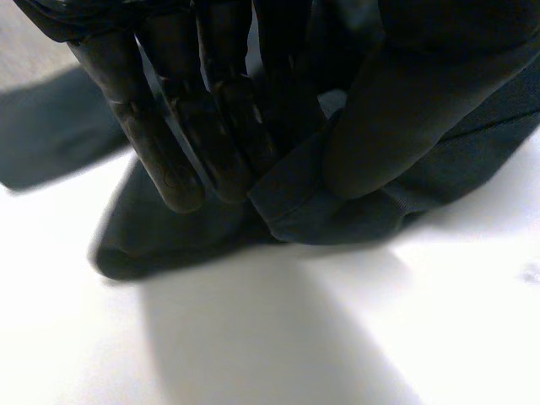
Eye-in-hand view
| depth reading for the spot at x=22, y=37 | 0.517 metres |
